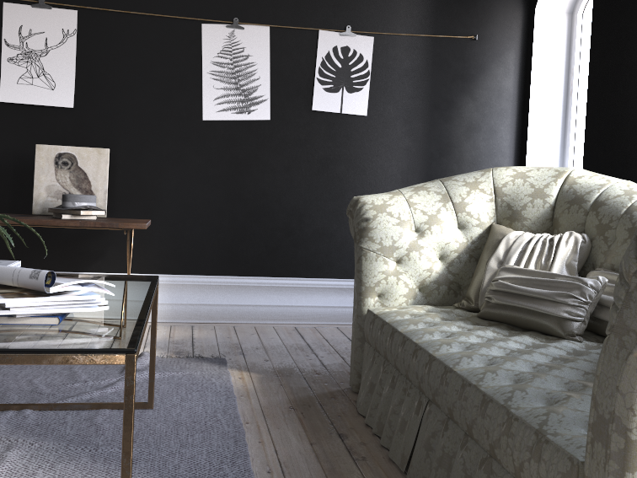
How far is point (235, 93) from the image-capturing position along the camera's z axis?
5216mm

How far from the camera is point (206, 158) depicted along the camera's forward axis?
5.21 metres

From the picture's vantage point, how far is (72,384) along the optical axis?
11.5ft

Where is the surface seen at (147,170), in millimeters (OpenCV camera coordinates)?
(-1162, -467, 5155)

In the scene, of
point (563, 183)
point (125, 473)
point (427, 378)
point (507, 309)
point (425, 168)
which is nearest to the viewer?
point (125, 473)

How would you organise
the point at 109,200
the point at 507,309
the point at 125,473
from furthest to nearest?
the point at 109,200, the point at 507,309, the point at 125,473

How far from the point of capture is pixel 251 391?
3.53 m

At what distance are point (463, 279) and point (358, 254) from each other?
0.52 metres

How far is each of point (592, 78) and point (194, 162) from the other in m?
2.70

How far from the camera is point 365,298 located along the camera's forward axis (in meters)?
3.53

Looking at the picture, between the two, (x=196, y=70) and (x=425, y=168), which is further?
(x=425, y=168)

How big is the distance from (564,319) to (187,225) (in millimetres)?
3120

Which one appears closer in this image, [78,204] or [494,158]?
[78,204]

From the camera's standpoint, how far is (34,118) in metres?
5.01

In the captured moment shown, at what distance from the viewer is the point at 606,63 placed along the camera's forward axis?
176 inches

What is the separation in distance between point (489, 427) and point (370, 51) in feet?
12.6

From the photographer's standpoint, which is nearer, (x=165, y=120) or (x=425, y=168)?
(x=165, y=120)

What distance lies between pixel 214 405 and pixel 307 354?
1.18 m

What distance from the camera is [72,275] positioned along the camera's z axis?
3.04 metres

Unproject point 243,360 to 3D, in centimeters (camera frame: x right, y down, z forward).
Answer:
(-41, 67, 416)

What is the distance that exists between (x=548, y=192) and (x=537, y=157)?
2.15 meters

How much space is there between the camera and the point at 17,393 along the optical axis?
334 centimetres

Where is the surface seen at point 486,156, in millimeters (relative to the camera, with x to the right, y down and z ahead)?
(1267, -623, 5566)
